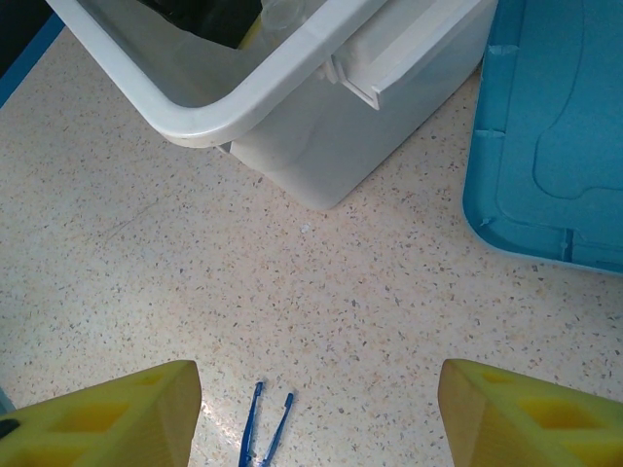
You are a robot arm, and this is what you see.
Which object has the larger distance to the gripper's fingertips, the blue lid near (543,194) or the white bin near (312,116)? the blue lid
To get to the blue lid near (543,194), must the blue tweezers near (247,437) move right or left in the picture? right
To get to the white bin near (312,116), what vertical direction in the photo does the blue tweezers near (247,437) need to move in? up
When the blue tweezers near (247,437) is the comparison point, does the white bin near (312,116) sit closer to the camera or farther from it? closer
